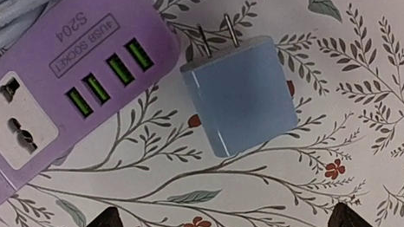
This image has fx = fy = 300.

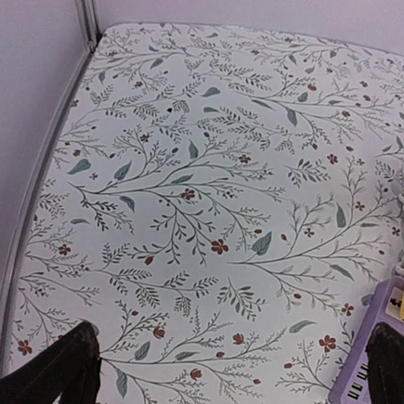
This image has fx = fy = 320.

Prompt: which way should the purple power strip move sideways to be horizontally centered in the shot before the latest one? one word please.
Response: right

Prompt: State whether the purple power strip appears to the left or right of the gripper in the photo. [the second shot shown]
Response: right

